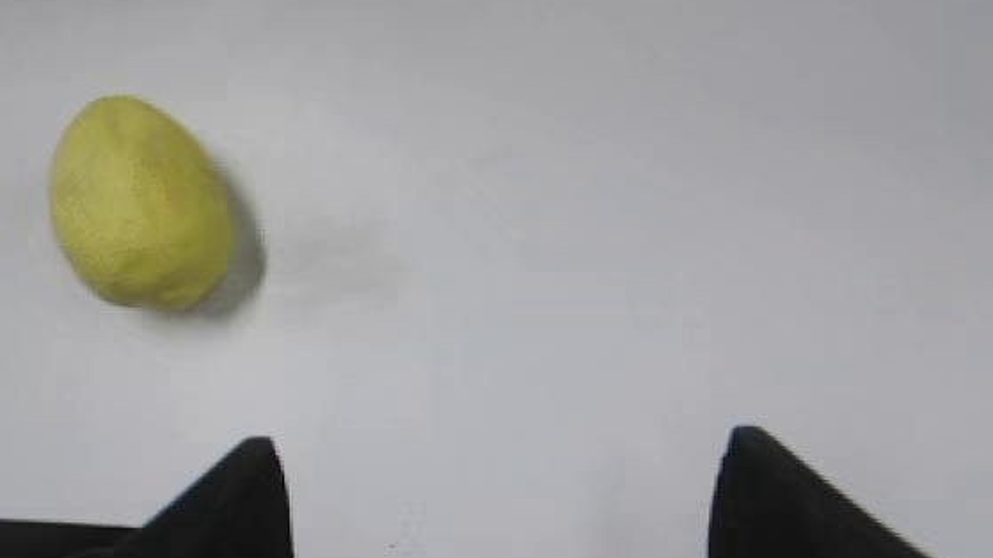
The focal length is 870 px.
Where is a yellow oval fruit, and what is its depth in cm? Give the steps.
Position in the image: (139, 201)
Edge pixels: (77, 269), (200, 146)
Size in the image = sqrt((200 - 77)^2 + (269 - 146)^2) = 174 px
Physical size: about 6.5 cm
Depth = focal length * physical size / size in the image = 870 * 6.5 / 174 = 32.5 cm
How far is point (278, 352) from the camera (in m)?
0.365
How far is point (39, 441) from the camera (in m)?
0.362
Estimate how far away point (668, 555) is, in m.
0.351
